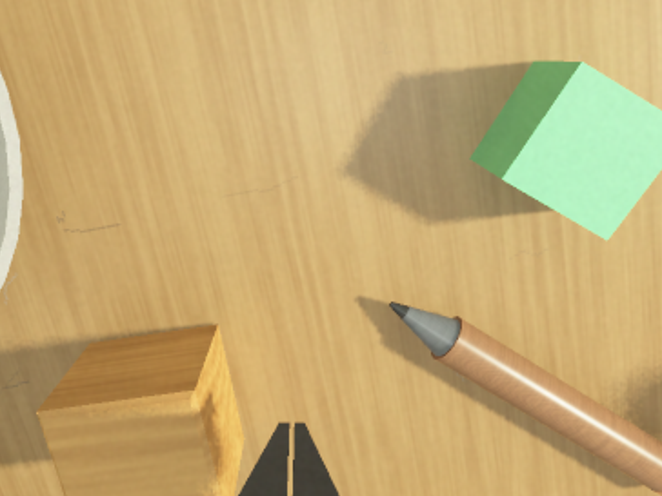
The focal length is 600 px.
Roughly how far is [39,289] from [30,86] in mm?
58

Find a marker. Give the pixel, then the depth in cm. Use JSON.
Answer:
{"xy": [557, 406], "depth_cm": 17.1}

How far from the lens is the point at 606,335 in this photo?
17.9 cm

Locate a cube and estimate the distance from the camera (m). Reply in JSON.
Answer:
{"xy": [579, 144], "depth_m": 0.134}

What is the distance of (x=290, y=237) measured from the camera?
6.60 inches

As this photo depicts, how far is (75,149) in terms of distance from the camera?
158mm

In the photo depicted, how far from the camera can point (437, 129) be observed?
0.160 metres

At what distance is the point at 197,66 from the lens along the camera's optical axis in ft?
0.502

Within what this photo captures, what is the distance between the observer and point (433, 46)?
154 millimetres

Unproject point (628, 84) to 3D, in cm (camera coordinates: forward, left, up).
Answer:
(15.8, -7.5, 4.2)

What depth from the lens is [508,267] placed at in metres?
0.172

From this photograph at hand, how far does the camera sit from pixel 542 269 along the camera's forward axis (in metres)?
0.173

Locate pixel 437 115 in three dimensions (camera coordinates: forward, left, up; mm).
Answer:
(159, -27, 35)
